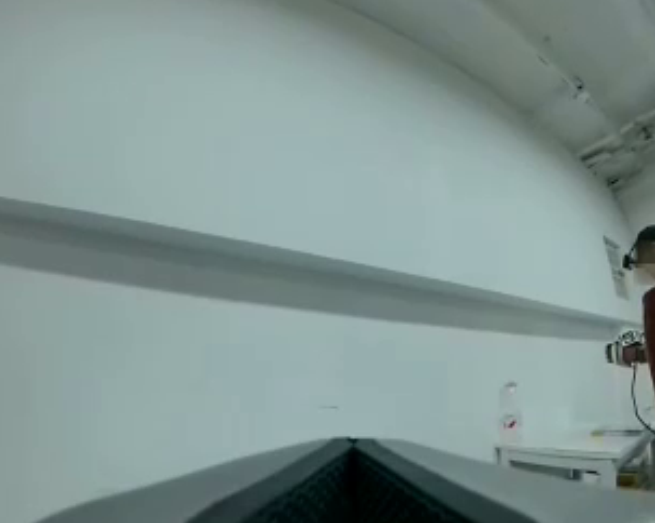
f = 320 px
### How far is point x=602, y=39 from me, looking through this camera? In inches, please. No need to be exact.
63 in.

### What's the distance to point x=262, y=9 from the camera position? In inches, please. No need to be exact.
52 in.

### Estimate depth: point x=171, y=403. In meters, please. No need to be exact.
0.85 m.

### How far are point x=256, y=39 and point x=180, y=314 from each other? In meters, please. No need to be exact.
1.15 m.

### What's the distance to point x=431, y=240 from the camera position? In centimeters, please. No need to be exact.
128 cm.

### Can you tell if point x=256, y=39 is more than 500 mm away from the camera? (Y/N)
Y.

